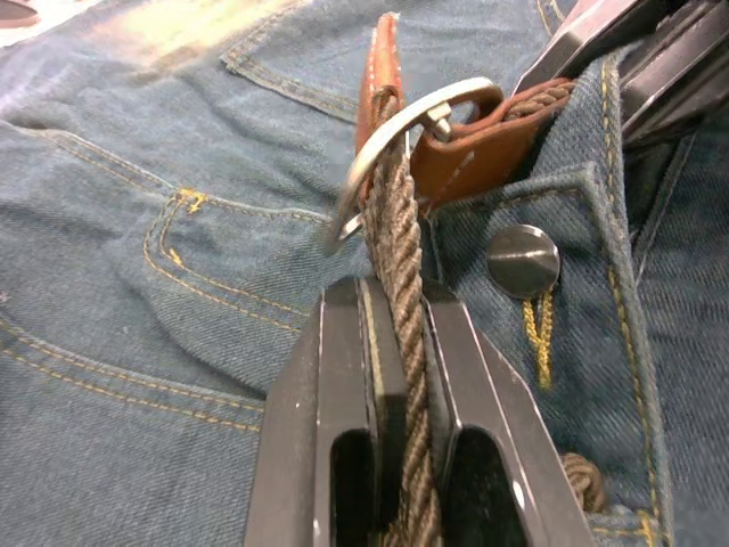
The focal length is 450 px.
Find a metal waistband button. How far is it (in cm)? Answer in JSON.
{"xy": [523, 259], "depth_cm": 9.5}
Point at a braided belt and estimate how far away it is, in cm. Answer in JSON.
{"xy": [396, 245], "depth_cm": 7.4}
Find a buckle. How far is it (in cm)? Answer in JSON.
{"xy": [392, 143], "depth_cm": 8.0}
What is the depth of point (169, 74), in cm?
22.0
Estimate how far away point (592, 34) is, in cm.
10.0
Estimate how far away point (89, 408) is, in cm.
11.4
